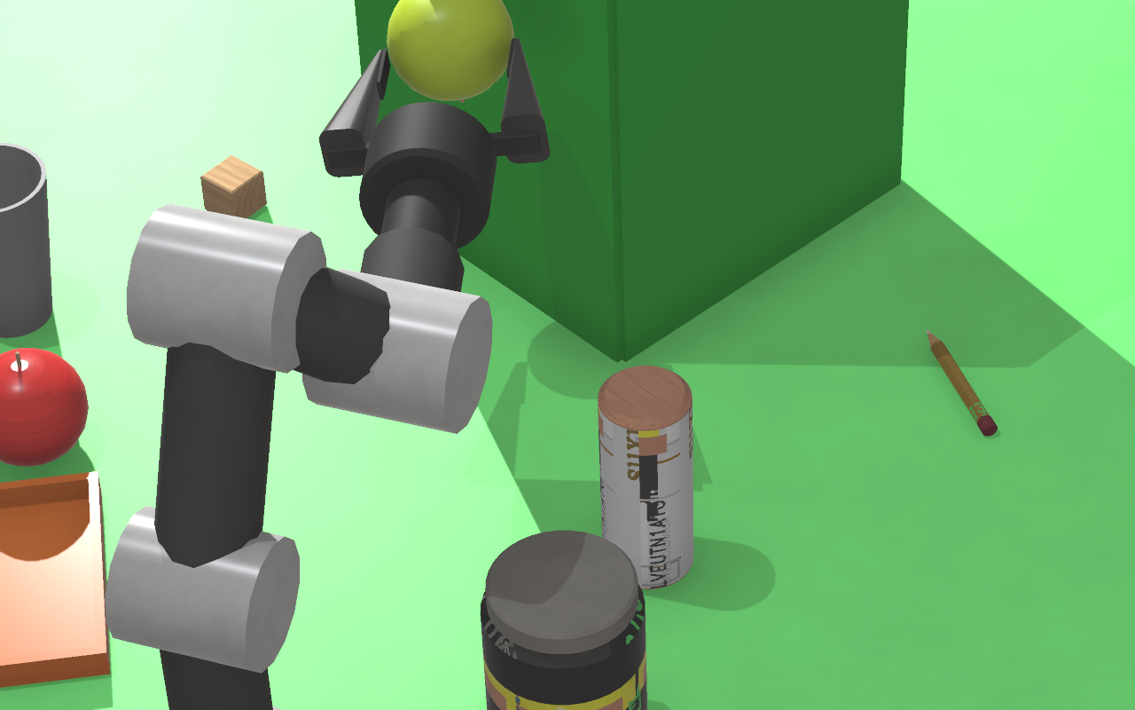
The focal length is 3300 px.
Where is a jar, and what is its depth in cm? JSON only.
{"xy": [564, 626], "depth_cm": 171.1}
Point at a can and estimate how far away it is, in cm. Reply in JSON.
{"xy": [647, 471], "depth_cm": 184.9}
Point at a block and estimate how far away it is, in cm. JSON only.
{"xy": [233, 188], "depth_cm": 216.2}
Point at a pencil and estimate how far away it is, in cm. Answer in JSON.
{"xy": [962, 386], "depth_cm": 202.6}
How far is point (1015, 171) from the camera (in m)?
2.20
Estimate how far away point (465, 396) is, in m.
1.69
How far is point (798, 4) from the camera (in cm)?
201.1
